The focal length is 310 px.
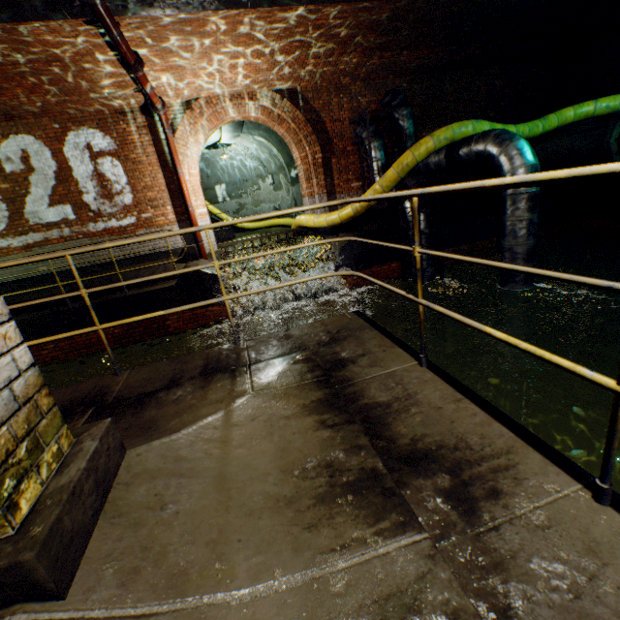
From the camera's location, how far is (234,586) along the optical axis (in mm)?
1062

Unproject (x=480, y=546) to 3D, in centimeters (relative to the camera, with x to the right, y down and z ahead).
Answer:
(67, 93, 122)

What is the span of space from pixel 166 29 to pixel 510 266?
740cm

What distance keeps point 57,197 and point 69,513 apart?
10248 millimetres

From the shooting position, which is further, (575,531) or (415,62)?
(415,62)

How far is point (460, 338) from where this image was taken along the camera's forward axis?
34.4 ft

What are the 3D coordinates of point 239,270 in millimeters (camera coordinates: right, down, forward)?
(-1874, -1047, 8273)

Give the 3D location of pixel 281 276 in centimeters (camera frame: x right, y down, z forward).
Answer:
(-79, -93, 859)

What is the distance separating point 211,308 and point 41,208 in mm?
5438

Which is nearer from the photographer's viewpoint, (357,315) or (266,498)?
(266,498)

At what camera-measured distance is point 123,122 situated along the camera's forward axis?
8.31 m

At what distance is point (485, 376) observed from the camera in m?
9.86

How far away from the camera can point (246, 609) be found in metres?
1.00

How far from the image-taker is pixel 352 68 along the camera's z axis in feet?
28.6

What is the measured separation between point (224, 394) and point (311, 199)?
8.99 metres

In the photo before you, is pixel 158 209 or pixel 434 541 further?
pixel 158 209

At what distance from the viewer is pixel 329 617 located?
3.22 ft

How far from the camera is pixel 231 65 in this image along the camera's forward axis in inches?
295

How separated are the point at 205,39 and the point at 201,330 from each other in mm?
6375

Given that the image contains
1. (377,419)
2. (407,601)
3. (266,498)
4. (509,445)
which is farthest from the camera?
(377,419)

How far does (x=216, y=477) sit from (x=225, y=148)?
17.6m

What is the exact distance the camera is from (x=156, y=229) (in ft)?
30.3

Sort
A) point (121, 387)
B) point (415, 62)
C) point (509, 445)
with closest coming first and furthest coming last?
point (509, 445) → point (121, 387) → point (415, 62)
